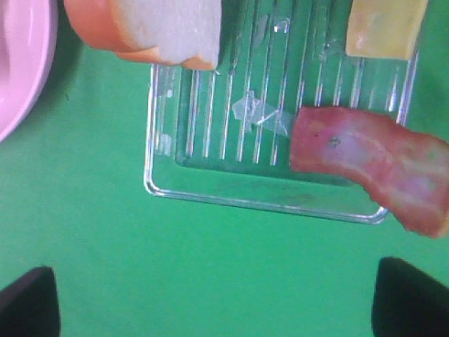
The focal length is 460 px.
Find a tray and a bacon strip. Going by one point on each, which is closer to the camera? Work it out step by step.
Tray: pixel (219, 125), depth: about 29.4 cm
Bacon strip: pixel (408, 169), depth: about 22.0 cm
Compare the depths: 22.0 < 29.4
Answer: bacon strip
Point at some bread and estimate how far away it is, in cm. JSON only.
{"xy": [158, 18], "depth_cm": 18.7}
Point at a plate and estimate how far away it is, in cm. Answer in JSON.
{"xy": [14, 44], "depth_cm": 29.3}
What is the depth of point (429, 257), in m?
0.301
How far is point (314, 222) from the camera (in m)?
0.304
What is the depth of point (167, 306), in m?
0.332
